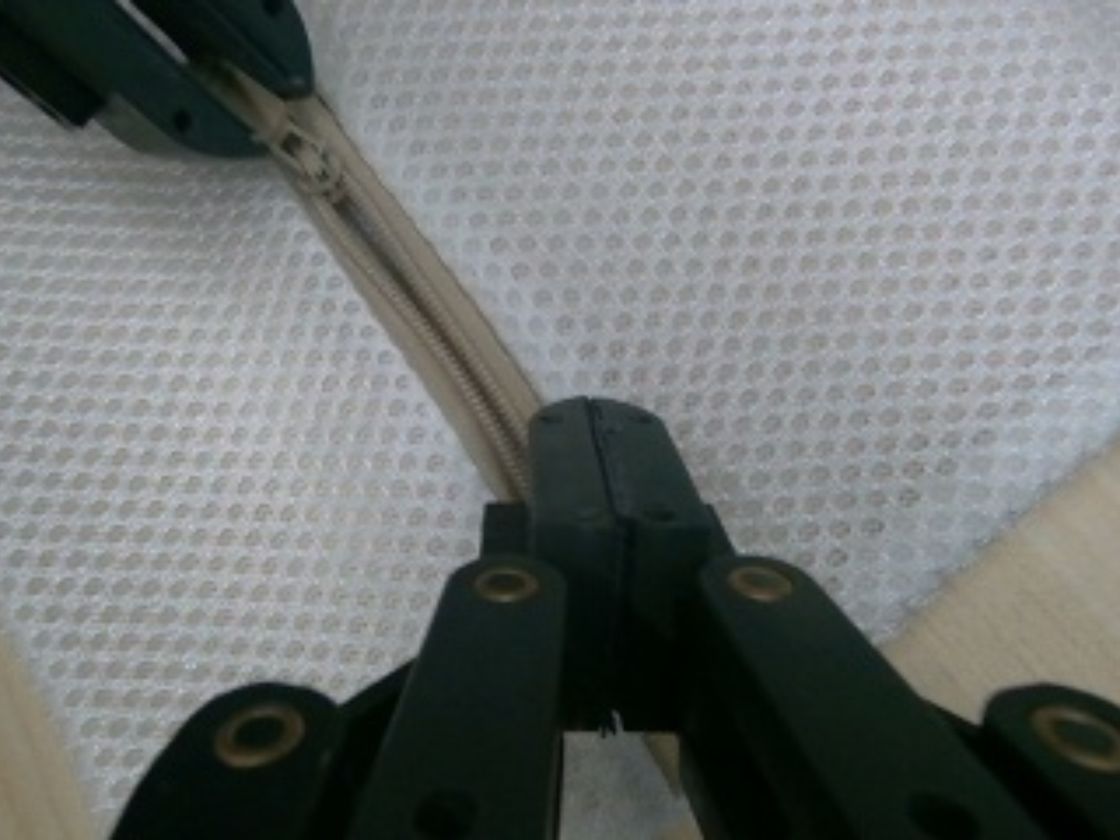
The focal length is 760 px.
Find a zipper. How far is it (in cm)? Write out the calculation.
Pixel: (477, 383)
Edge pixels: (364, 298), (431, 253)
Size in pixels = sqrt((431 - 364)^2 + (298 - 253)^2) = 81 px
Actual size ≈ 1.3 cm
Distance from the camera = focal length * actual size / size in pixels = 760 * 1.3 / 81 = 12.2 cm
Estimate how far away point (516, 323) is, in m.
0.116
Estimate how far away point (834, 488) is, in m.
0.108
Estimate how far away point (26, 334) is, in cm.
12.3
